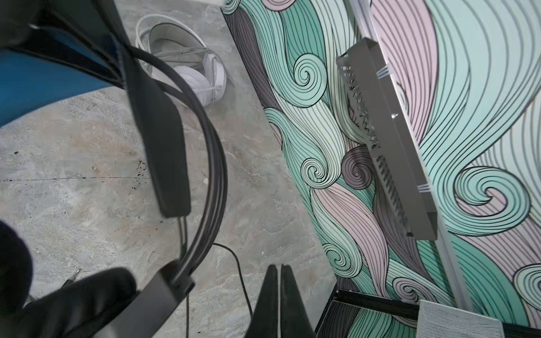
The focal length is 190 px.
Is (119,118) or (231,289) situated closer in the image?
(119,118)

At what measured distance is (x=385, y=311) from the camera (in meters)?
0.648

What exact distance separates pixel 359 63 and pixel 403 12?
188 mm

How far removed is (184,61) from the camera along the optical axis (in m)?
0.512

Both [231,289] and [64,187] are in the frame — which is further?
[231,289]

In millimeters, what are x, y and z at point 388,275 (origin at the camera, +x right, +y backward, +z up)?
(370, -638, -341)

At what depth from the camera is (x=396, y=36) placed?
43.6cm

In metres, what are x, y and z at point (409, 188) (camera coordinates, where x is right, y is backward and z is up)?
(0.259, -0.377, -0.041)

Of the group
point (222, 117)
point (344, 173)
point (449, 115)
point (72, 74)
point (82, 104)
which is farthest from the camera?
point (344, 173)

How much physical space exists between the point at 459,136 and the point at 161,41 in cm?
74.8

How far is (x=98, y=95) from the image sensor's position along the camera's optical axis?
1.215 ft

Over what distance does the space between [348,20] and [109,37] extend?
54.2 cm

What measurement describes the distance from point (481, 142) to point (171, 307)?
0.592 metres

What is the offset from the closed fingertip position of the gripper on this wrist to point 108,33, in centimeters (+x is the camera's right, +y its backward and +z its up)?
(-9.5, -1.3, 12.1)

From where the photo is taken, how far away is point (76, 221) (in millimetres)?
312

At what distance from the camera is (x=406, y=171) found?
371mm

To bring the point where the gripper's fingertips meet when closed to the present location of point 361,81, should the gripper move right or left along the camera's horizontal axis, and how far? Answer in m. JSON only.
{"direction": "right", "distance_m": 0.161}

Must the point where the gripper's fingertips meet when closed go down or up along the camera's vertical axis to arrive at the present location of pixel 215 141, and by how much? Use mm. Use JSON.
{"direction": "up", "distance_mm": 65}

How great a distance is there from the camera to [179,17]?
543 millimetres

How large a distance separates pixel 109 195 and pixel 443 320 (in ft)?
2.639

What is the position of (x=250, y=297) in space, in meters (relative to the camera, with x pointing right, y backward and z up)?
(-0.071, -0.491, -0.316)

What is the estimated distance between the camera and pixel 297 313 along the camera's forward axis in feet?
0.208

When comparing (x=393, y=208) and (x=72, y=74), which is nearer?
(x=72, y=74)

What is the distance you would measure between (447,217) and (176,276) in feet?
2.049

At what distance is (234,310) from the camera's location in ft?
1.491

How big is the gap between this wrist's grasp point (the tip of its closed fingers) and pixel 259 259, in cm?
48.7

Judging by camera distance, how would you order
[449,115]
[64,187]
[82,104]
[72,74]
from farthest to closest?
[449,115] → [82,104] → [64,187] → [72,74]
